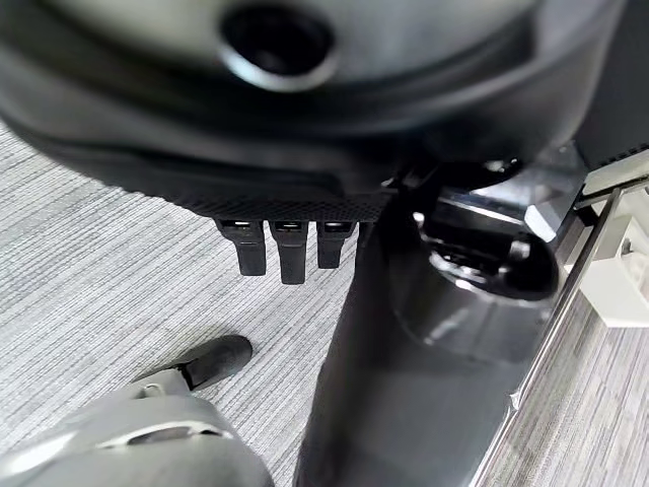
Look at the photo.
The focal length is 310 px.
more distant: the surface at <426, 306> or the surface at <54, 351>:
surface at <54, 351>
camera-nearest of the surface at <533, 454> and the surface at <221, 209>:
surface at <221, 209>
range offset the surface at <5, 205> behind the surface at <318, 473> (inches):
16.2
